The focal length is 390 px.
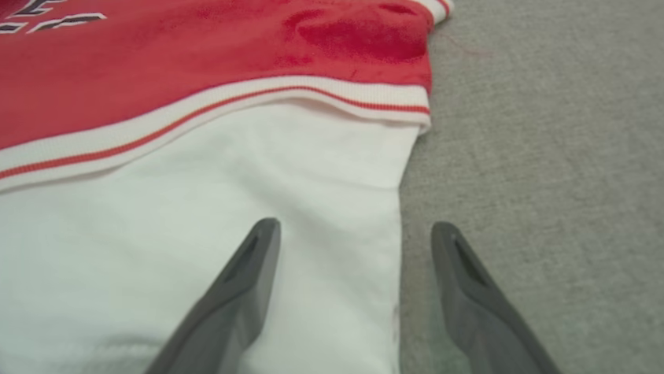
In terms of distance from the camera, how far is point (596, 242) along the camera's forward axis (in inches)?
3.89

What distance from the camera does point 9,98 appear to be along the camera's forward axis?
0.143 m

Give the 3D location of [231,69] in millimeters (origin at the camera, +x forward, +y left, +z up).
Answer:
(145, 36, 42)

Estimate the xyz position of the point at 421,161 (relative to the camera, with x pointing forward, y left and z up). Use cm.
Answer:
(12.0, -2.8, 0.8)

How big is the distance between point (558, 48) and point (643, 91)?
3.4 centimetres

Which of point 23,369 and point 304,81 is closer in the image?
point 23,369

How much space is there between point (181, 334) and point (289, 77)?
91mm

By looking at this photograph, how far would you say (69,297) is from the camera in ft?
0.312

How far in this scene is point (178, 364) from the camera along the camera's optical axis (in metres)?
0.065

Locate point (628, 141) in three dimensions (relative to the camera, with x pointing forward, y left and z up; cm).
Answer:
(11.6, -9.5, 1.5)

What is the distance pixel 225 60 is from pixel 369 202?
8.3 centimetres

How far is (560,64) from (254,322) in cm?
13.9

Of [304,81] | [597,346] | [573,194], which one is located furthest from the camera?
[304,81]

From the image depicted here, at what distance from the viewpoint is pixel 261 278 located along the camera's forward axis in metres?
0.086

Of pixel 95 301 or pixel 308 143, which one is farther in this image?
pixel 308 143

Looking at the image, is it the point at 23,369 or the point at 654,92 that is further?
the point at 654,92

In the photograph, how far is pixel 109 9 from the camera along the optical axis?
185 millimetres

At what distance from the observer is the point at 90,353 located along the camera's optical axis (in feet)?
0.292

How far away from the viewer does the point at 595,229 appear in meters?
0.101

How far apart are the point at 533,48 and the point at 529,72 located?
0.015m

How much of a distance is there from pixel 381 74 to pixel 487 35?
2.08 inches

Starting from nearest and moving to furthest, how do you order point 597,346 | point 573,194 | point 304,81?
point 597,346, point 573,194, point 304,81

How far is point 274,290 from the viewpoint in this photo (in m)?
0.099
